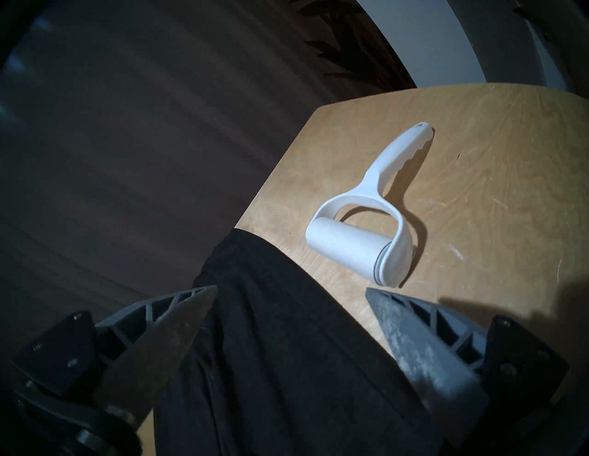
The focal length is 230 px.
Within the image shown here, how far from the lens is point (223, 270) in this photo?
1.449 feet

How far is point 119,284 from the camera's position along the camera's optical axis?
1054 mm

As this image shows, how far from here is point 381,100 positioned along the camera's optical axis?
34.9 centimetres

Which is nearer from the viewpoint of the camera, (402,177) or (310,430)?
(310,430)

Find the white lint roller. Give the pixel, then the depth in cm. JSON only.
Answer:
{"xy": [347, 245], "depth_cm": 20.6}

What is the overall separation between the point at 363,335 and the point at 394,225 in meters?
0.11

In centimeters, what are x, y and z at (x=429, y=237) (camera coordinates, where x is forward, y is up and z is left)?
(19.2, -1.0, -12.5)

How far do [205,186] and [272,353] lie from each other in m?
1.00

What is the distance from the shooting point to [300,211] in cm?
36.9

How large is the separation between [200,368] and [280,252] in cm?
23.0

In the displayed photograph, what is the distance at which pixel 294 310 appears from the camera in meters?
0.25

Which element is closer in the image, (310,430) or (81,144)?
(310,430)

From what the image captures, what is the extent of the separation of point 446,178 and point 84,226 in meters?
1.34

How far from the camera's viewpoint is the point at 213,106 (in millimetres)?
957

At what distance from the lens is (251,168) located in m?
1.14

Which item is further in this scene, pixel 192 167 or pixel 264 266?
pixel 192 167

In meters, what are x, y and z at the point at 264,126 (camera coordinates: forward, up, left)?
(1.074, 0.488, 0.129)

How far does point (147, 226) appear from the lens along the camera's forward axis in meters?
1.05
